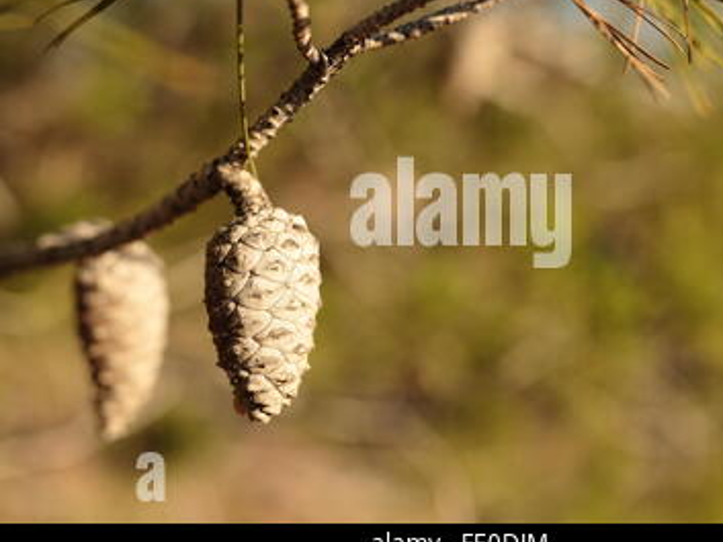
### Verify: the point at column 115, row 385 has smaller depth from the camera than the point at column 252, row 291. Write 1 for yes and 0 for no.
0

### How far into the scene is the small pine cone at column 263, row 305, counting from the camera?
410 millimetres.

### what depth is the point at column 146, row 352 at
517 millimetres.

